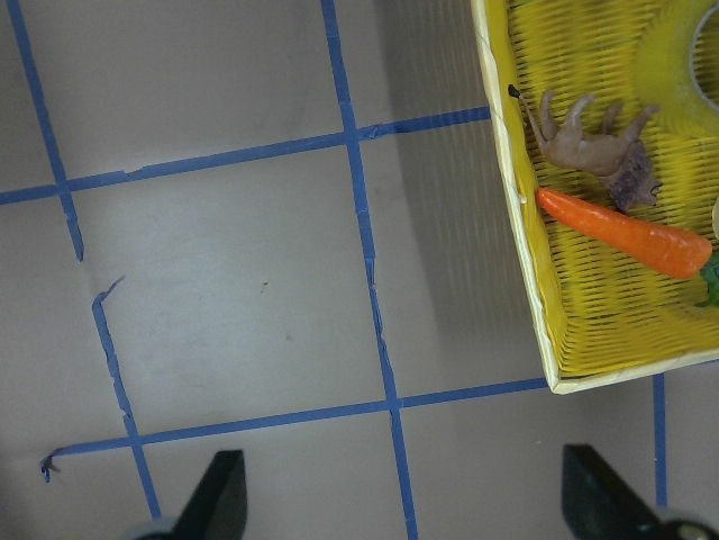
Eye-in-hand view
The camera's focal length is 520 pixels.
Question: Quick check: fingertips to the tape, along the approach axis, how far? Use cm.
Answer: 22.0 centimeters

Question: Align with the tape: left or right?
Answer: Right

